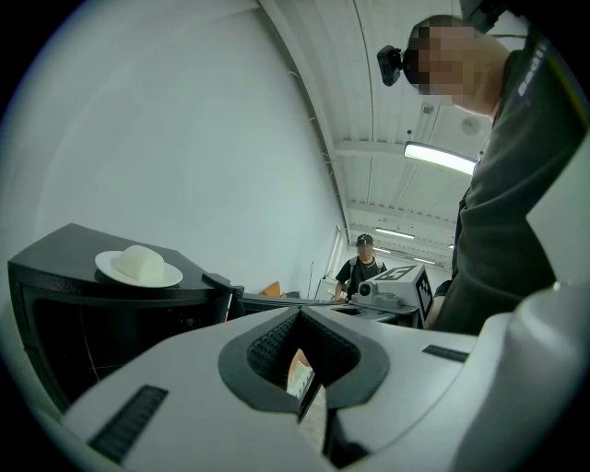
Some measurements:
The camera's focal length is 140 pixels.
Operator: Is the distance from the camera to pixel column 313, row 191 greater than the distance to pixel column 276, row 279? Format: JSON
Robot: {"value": true}
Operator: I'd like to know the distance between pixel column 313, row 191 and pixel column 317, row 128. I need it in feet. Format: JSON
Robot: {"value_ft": 2.8}
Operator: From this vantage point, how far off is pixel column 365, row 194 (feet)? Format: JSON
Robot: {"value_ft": 9.3}
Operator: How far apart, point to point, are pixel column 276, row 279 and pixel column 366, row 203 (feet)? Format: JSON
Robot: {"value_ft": 9.6}
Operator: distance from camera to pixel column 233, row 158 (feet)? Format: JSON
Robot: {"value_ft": 2.3}
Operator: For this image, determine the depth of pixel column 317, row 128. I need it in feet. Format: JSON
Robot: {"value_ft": 5.1}
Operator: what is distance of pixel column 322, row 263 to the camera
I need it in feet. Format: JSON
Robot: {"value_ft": 9.4}
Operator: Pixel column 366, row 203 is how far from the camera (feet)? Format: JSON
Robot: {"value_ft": 10.4}
